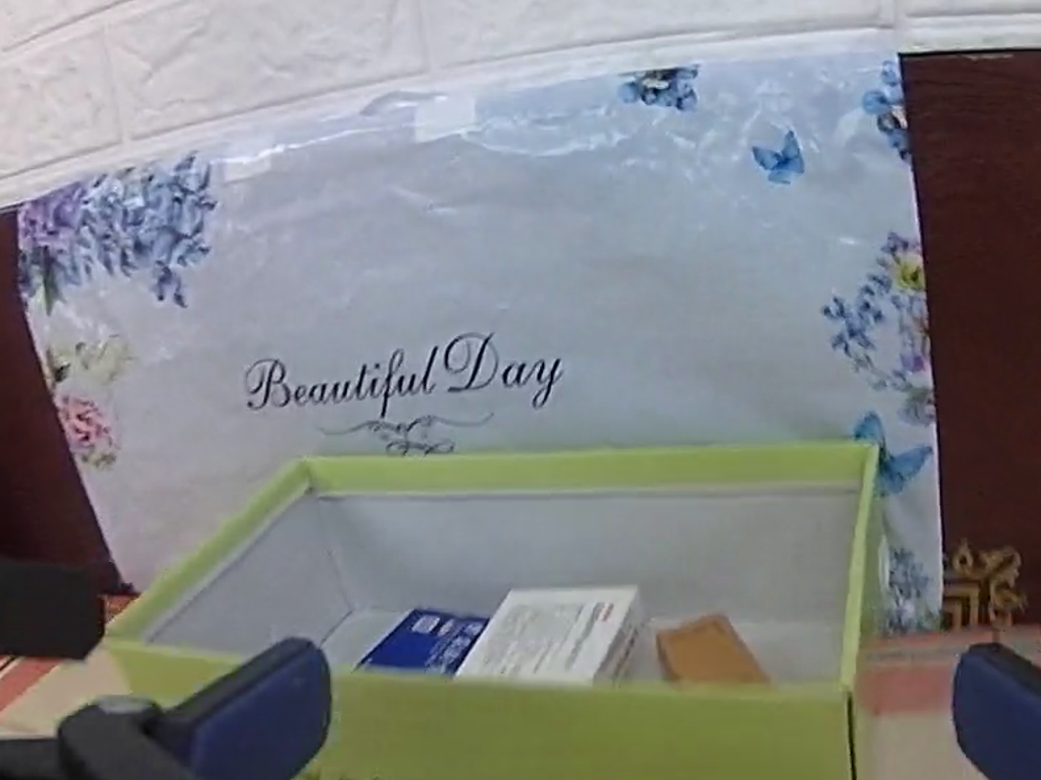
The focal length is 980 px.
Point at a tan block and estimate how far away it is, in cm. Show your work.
Location: (706, 648)
Edge pixels: (656, 649), (749, 649)
Size in the image = 749 - 656 = 93 px
Physical size ≈ 3.8 cm
Distance = focal length * physical size / size in the image = 980 * 3.8 / 93 = 40.0 cm
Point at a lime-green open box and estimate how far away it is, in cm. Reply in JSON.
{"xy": [581, 742], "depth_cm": 28.3}
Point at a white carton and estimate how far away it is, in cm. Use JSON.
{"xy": [557, 630], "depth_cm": 40.2}
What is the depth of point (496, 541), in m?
0.456
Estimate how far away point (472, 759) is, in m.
0.300
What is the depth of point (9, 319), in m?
0.518
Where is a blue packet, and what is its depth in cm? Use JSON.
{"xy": [421, 642], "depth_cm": 43.6}
